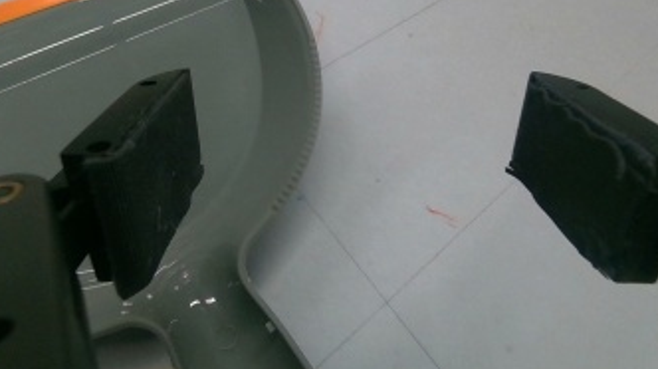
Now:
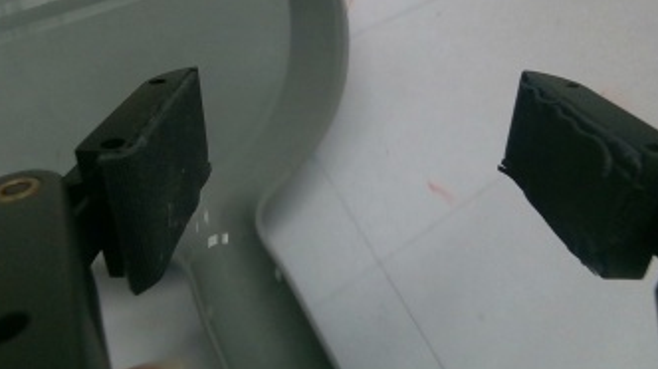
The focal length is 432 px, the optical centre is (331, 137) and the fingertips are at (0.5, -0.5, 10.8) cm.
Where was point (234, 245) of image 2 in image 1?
[219, 301]
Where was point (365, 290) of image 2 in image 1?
[375, 335]
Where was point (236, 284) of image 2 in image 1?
[224, 347]
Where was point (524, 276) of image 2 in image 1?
[547, 297]
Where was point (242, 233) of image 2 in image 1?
[227, 285]
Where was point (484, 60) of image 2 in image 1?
[464, 74]
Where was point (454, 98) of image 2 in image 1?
[440, 115]
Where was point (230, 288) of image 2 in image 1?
[218, 353]
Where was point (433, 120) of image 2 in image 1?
[421, 140]
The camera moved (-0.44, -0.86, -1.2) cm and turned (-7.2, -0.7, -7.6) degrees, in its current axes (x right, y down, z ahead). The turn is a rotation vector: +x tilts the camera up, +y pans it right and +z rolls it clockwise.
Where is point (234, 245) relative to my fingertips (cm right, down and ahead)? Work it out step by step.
Same point in image 1: (219, 301)
Lens distortion: small
Without the rotation = (219, 301) rotated by (7.2, 0.7, 7.6) degrees = (212, 226)
Shift in x = 212 - 234 = -22 px
Pixels from centre = 212 - 331 = -119 px
Depth = (focal length * move right - pixels from centre * move ahead) / shift = (432 * (-0.44) - (-119) * (-1.2)) / (-22) = (-190.08 - 142.8) / (-22) = -332.88 / (-22) = 15.1 cm
Right of the camera = (x - centre x) * depth / focal length = (234 - 331) * 15.1 / 432 = -3.4 cm
Down from the camera = (y - centre y) * depth / focal length = (245 - 137) * 15.1 / 432 = 3.8 cm
From the fingertips = (right, down, depth) - fingertips = (-3.4, 3.8, 15.1) - (0.5, -0.5, 10.8) = (-3.9, 4.3, 4.3) cm
Is that point where the fingertips would close? no
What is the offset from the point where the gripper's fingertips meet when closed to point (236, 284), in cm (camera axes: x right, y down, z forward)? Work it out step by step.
Same point in image 1: (224, 347)
Lens distortion: small
Without the rotation = (224, 347) rotated by (7.2, 0.7, 7.6) degrees = (213, 269)
Shift in x = 213 - 236 = -23 px
Pixels from centre = 213 - 331 = -118 px
Depth = (focal length * move right - pixels from centre * move ahead) / shift = (432 * (-0.44) - (-118) * (-1.2)) / (-23) = (-190.08 - 141.6) / (-23) = -331.68 / (-23) = 14.4 cm
Right of the camera = (x - centre x) * depth / focal length = (236 - 331) * 14.4 / 432 = -3.2 cm
Down from the camera = (y - centre y) * depth / focal length = (284 - 137) * 14.4 / 432 = 4.9 cm
From the fingertips = (right, down, depth) - fingertips = (-3.2, 4.9, 14.4) - (0.5, -0.5, 10.8) = (-3.7, 5.4, 3.6) cm
Is that point where the fingertips would close? no
